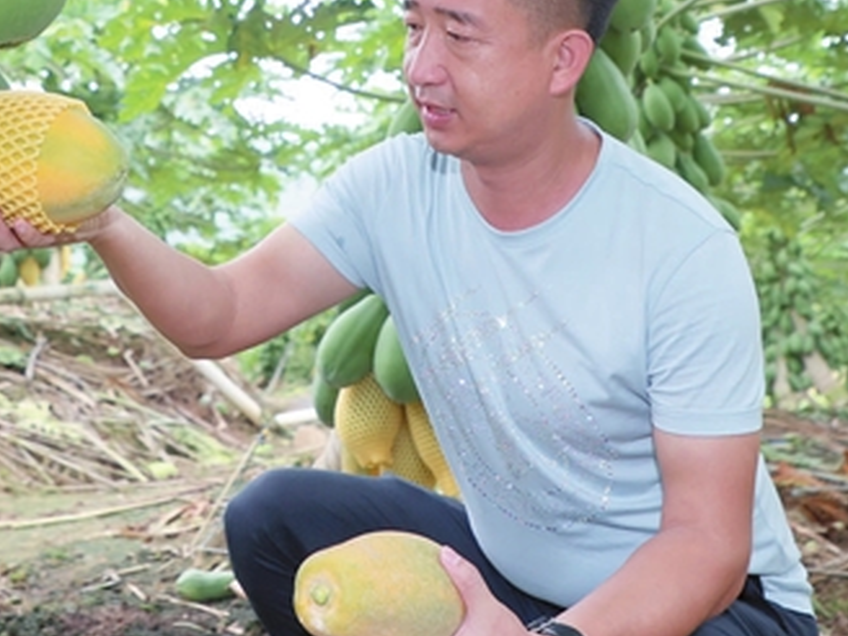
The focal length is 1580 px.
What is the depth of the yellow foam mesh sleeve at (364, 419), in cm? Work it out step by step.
Edge pixels: (369, 376), (369, 474)
Physical span ~ 17.5 cm
Apparent span = 474 - 376 = 98 px
Distance from the camera = focal length * physical span / apparent span = 1580 * 17.5 / 98 = 282.1 cm
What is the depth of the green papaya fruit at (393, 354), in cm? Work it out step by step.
Edge pixels: (388, 314), (418, 402)
Physical span ~ 15.8 cm
Apparent span = sqrt((418 - 388)**2 + (402 - 314)**2) = 93 px
Distance from the camera = focal length * physical span / apparent span = 1580 * 15.8 / 93 = 268.4 cm
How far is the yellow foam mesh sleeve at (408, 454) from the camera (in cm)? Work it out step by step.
Edge pixels: (402, 427), (433, 488)
Physical span ~ 12.6 cm
Apparent span = sqrt((433 - 402)**2 + (488 - 427)**2) = 68 px
Distance from the camera = focal length * physical span / apparent span = 1580 * 12.6 / 68 = 292.8 cm
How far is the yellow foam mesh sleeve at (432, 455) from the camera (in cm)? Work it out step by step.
Edge pixels: (409, 404), (449, 496)
Physical span ~ 17.7 cm
Apparent span = sqrt((449 - 409)**2 + (496 - 404)**2) = 100 px
Distance from the camera = focal length * physical span / apparent span = 1580 * 17.7 / 100 = 279.7 cm
